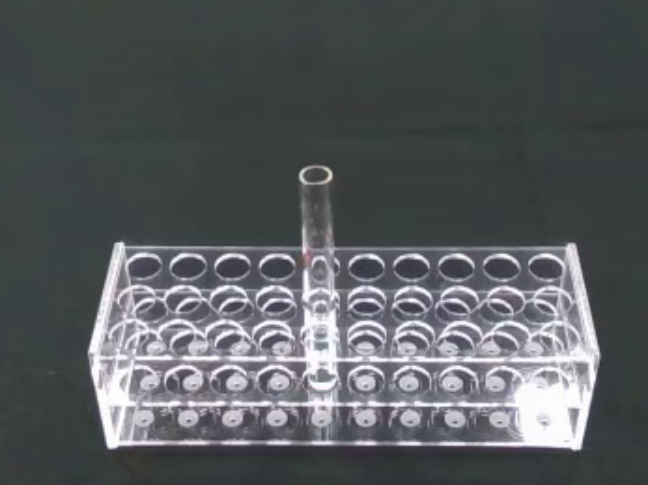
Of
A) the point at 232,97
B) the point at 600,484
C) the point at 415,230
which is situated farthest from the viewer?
the point at 232,97

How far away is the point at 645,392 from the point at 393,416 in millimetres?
144

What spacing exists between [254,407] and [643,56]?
0.46m

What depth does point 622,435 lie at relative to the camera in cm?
61.7

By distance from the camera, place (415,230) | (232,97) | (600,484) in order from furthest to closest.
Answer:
(232,97) → (415,230) → (600,484)

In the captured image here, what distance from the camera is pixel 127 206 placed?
2.486 ft

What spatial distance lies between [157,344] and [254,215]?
0.17 meters

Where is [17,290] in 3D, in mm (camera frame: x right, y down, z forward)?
(-187, 29, 701)

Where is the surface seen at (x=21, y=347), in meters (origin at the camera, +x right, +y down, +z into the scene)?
(-0.175, 0.061, 0.667)

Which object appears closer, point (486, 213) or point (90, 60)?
point (486, 213)

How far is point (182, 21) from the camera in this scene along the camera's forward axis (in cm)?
92.3

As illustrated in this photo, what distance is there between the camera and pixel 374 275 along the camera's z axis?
61.8 cm

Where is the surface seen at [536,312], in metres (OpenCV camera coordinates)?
(0.112, 0.037, 0.604)

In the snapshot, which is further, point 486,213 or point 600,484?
point 486,213

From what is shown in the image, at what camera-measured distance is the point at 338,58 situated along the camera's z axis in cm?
88.3

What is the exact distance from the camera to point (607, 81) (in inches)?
33.72

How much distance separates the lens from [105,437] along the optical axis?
2.034ft

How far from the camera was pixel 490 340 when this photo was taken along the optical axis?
590mm

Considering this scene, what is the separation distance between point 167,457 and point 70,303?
0.440 ft

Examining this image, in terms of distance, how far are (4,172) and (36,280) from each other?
11.4 cm

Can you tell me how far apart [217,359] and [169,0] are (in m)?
0.45

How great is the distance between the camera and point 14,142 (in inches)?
31.89

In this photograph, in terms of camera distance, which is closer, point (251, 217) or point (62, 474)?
point (62, 474)
